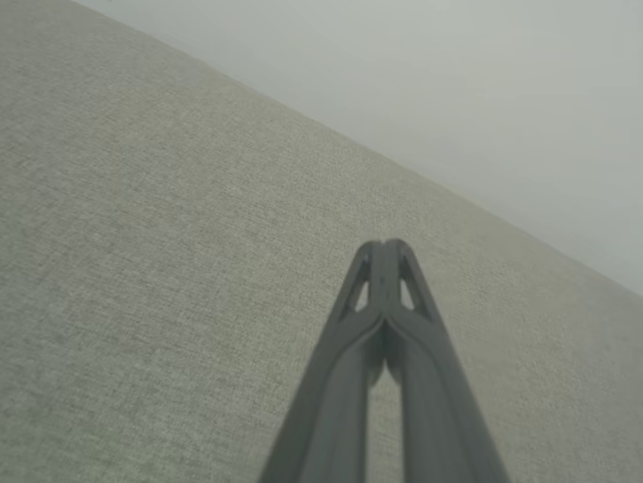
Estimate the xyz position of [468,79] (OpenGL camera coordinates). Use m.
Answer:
(0.203, 0.227, -0.574)

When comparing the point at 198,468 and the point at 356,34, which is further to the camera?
the point at 356,34

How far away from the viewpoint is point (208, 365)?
0.205m

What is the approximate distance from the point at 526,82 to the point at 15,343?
1.985 feet

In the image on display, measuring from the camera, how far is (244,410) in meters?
0.197

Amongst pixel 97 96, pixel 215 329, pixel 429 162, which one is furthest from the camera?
pixel 429 162

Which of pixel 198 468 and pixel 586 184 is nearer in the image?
pixel 198 468

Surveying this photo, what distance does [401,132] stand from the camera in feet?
2.090

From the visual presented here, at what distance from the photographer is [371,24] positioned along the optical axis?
1.846ft

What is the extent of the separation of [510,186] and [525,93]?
0.147m

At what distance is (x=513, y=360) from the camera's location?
11.22 inches

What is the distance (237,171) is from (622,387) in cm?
33.7

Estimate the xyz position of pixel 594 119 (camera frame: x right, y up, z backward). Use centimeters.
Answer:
(39.4, 17.8, -56.7)

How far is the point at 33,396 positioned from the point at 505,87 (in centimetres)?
59.8

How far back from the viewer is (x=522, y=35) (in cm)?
52.8

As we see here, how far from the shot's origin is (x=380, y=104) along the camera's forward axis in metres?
0.620

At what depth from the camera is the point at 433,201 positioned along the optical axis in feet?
1.365

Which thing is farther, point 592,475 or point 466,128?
point 466,128

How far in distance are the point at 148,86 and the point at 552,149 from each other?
53.9cm

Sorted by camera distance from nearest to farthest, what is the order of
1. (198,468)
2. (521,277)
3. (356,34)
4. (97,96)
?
(198,468) → (97,96) → (521,277) → (356,34)

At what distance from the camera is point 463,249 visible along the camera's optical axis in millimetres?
366

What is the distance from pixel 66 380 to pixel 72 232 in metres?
0.076

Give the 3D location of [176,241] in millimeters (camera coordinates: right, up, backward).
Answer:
(-75, 0, -246)
